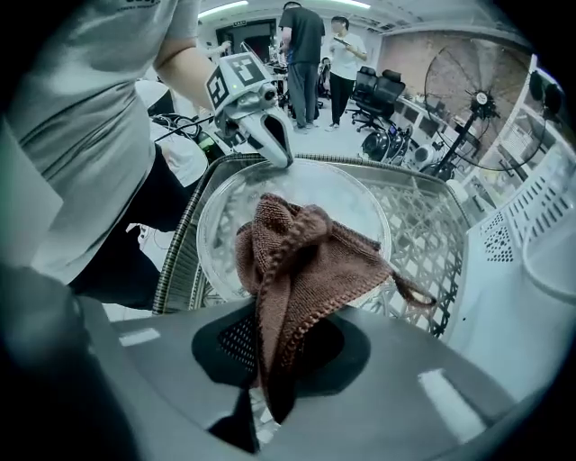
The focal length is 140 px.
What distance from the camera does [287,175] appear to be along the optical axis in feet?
0.77

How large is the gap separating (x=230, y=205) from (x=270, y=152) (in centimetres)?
10.8

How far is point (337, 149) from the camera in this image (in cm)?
151.0

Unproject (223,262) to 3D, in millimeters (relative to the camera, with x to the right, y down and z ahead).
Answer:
(-83, 45, 160)

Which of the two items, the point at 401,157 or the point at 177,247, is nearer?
the point at 177,247

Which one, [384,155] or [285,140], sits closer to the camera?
[285,140]

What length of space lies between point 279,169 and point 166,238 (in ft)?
3.84

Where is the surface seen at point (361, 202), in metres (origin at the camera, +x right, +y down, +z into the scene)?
(0.117, -0.040, 0.200)

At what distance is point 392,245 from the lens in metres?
0.18

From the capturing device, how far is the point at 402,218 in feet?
0.64

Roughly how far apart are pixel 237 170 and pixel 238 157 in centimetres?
2.9

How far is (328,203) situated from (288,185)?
0.07 m

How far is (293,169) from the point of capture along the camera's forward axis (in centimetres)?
23.5

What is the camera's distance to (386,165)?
0.25 m

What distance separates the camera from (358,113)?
2.18m

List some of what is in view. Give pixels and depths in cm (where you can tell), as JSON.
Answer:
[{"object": "plate", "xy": [297, 194], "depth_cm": 22.5}, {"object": "cloth", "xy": [301, 261]}]

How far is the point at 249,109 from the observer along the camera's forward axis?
16.8 centimetres

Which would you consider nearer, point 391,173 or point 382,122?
point 391,173
